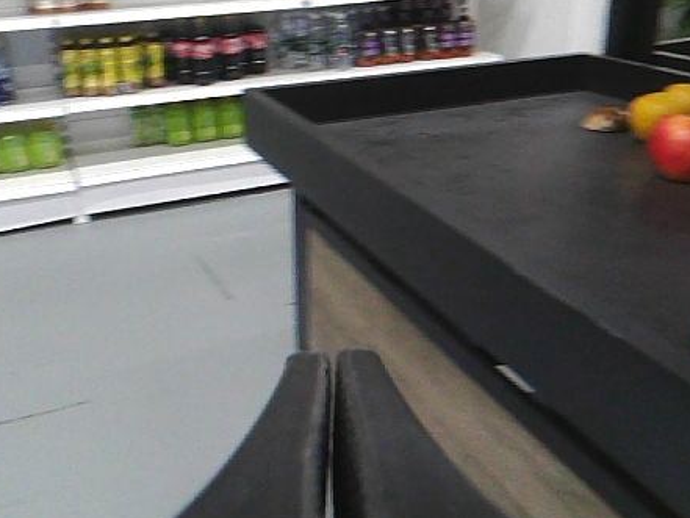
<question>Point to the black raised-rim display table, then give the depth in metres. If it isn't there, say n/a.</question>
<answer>(487, 199), 0.99 meters</answer>
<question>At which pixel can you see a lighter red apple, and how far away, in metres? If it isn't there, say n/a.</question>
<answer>(689, 146), 1.01 meters</answer>
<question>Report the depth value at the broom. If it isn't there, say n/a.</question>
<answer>n/a</answer>
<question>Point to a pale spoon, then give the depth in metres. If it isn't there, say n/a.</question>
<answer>n/a</answer>
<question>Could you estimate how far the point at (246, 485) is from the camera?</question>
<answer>0.08 meters</answer>
